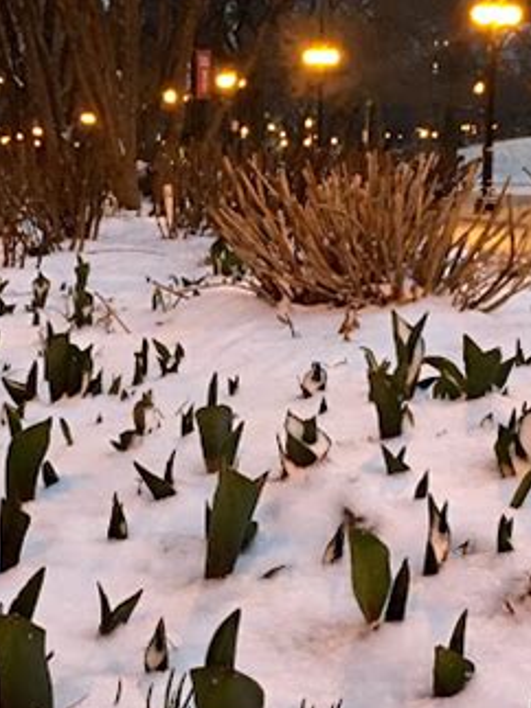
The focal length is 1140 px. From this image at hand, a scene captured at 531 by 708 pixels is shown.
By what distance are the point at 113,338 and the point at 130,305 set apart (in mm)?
1040

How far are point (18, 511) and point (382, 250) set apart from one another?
2.97 metres

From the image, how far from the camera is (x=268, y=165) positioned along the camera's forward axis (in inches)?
373

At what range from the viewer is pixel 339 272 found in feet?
17.8

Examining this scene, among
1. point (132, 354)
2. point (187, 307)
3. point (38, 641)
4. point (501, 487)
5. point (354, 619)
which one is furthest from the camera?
point (187, 307)

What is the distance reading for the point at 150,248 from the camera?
1006 cm

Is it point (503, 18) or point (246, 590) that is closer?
point (246, 590)

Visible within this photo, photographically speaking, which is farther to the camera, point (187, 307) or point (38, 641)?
point (187, 307)

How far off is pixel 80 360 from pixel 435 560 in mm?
2230

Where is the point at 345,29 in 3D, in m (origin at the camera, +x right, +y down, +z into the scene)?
(2.66, -10.75, 37.96)

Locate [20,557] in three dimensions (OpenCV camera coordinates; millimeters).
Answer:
(-577, 483, 2724)

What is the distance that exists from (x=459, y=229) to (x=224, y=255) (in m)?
1.91

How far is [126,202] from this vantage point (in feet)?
48.2

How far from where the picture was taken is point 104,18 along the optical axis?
13896 mm

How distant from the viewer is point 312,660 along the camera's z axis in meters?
2.15

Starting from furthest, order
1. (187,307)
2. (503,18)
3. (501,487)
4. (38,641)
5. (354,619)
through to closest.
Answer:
(503,18) > (187,307) > (501,487) > (354,619) > (38,641)

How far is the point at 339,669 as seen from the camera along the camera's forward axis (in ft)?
6.93

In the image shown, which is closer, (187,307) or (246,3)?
(187,307)

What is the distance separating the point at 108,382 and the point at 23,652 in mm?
2841

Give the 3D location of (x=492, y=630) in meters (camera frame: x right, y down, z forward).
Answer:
(0.44, 0.53, 2.17)

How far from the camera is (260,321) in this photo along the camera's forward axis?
5.47 m

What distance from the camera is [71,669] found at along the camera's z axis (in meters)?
2.18

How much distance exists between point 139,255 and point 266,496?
6.89 meters
